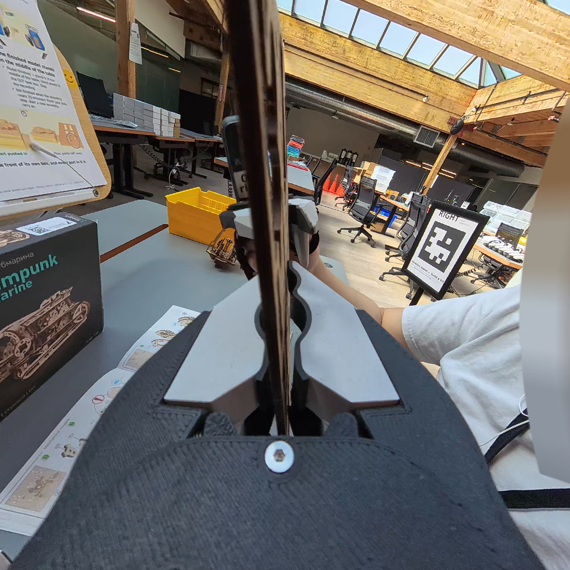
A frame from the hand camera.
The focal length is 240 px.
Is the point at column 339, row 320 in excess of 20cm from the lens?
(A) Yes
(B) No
B
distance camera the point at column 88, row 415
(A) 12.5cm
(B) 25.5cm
B
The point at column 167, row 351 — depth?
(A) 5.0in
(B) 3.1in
B
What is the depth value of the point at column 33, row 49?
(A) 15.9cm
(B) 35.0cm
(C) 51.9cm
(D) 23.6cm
B
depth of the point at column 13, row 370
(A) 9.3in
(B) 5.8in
A
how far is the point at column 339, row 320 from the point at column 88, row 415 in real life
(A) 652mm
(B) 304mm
B
